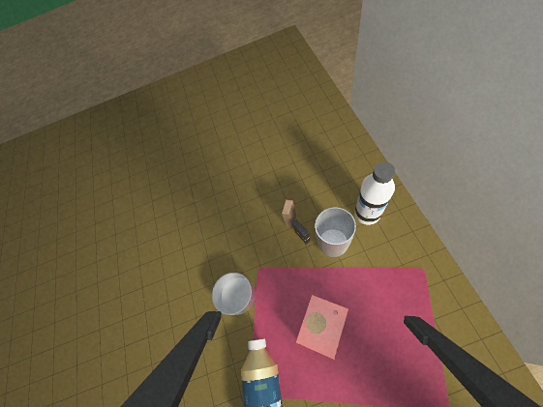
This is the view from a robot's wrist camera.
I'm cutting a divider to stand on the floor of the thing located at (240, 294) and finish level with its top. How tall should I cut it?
3.7 centimeters
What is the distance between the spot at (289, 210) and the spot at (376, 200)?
15.2 centimeters
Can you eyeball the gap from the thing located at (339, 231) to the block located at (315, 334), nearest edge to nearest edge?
8.2 centimeters
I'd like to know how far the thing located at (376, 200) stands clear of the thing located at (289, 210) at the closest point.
12.2 centimeters
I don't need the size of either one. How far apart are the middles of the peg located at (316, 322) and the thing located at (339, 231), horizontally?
15.6 centimeters
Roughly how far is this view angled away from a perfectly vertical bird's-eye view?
29 deg
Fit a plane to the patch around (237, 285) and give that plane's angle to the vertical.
90 deg
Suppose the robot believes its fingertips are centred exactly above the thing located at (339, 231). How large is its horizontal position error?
15.2 centimeters
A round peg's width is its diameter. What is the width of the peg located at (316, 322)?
3.2 centimeters
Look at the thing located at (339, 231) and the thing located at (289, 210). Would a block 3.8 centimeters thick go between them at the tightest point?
yep
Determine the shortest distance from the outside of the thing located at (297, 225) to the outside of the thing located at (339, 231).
1.4 centimeters
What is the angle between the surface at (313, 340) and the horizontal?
0 deg
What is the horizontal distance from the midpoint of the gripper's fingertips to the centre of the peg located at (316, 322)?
0.6 centimeters
